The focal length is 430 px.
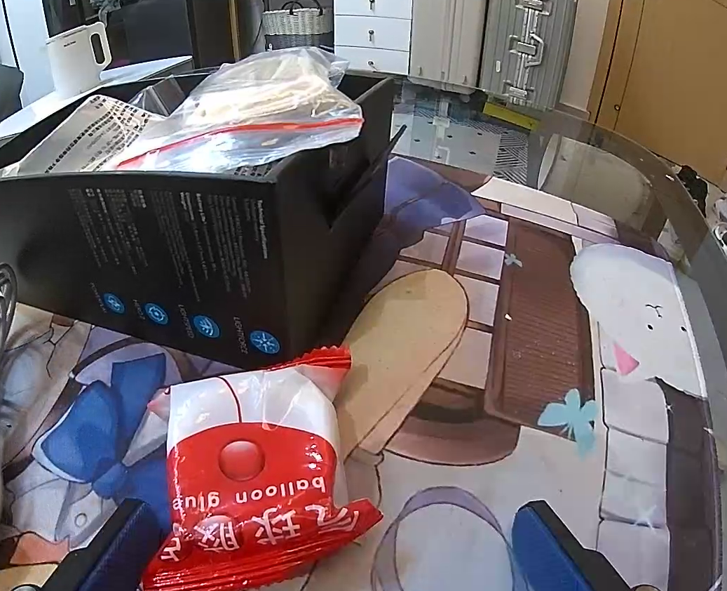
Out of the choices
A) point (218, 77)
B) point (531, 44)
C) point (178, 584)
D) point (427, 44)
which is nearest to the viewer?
point (178, 584)

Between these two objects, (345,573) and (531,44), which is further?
(531,44)

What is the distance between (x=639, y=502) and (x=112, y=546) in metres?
0.155

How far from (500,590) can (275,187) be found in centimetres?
11.6

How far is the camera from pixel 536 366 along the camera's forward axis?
15.2 cm

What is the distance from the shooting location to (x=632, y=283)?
20.0 centimetres

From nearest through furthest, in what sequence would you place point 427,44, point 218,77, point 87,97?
point 218,77
point 87,97
point 427,44

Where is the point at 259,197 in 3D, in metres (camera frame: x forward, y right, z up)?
(0.095, -0.023, 0.023)

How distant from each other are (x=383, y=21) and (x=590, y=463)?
193.6cm

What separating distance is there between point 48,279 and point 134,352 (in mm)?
52

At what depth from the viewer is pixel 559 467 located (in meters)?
0.120

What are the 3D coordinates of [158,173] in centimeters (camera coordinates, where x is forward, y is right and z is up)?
(9.7, -5.0, 3.3)

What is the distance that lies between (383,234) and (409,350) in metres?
0.073

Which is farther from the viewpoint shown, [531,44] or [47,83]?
[47,83]

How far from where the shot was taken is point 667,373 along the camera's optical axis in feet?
0.507

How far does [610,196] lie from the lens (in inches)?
11.50

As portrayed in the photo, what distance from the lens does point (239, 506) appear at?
0.084 metres

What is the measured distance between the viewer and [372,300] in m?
0.172

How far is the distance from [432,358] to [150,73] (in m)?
1.280

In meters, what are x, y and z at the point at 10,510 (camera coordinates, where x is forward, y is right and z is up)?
(0.093, -0.118, -0.064)

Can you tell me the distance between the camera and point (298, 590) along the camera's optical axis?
0.089 metres

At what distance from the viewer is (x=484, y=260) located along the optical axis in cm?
19.8

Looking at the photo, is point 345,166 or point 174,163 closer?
point 174,163
